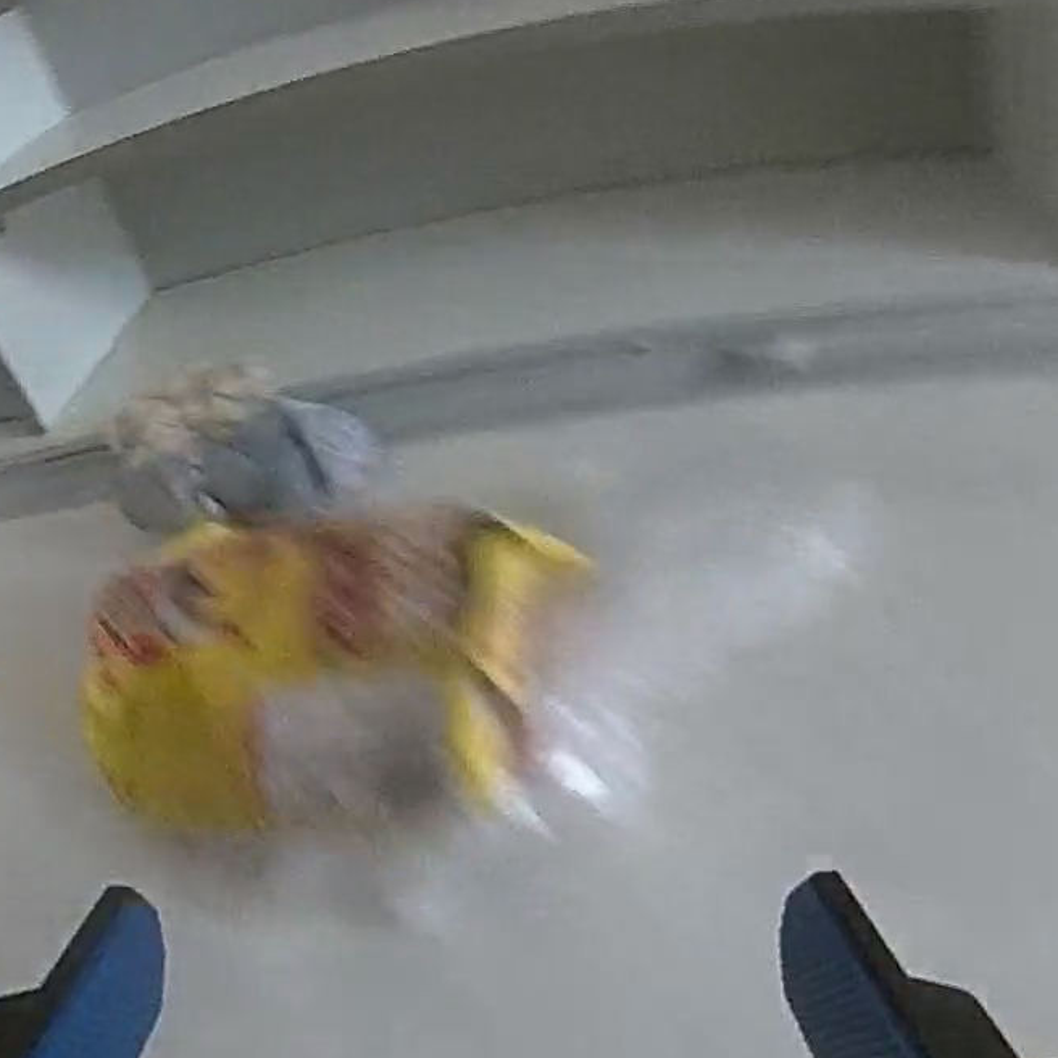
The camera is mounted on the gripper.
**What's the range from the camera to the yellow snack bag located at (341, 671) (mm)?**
190 mm

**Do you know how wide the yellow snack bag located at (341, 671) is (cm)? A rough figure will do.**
6 cm

